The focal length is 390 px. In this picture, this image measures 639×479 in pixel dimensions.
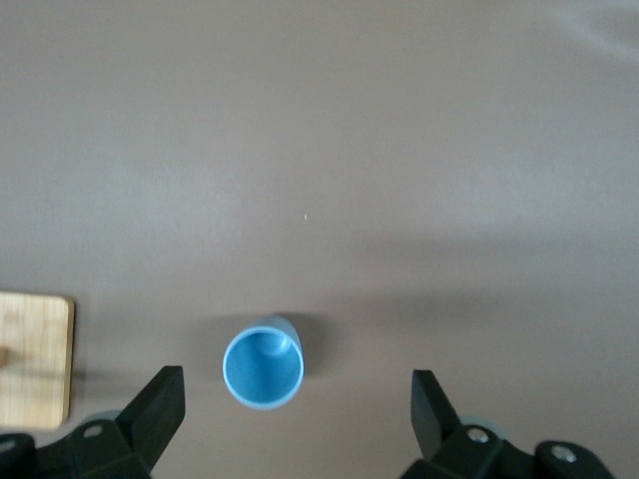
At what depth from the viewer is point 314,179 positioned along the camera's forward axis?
46.8cm

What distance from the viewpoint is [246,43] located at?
0.458 meters

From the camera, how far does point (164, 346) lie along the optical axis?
1.545 feet

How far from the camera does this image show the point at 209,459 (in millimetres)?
480

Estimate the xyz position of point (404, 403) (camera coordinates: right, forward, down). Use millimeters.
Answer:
(103, 484, 201)

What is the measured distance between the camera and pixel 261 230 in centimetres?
46.8

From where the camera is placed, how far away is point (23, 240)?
45.9 centimetres

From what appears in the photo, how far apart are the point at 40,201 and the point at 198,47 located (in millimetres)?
263

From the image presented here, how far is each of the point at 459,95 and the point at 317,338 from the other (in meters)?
0.346

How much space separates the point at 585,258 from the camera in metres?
0.485

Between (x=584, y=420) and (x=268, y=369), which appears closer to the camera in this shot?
(x=268, y=369)

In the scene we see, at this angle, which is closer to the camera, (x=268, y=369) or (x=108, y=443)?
(x=108, y=443)

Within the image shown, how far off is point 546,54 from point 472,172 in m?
0.171

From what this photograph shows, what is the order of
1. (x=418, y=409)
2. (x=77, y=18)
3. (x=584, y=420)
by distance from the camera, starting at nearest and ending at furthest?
1. (x=418, y=409)
2. (x=77, y=18)
3. (x=584, y=420)

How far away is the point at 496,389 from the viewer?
487 mm

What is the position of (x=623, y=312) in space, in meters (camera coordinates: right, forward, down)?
(0.384, 0.489, 0.088)

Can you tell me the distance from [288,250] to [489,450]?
1.258 feet

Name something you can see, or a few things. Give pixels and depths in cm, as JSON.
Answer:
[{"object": "upright small blue plastic cup", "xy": [263, 365], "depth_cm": 45.7}]
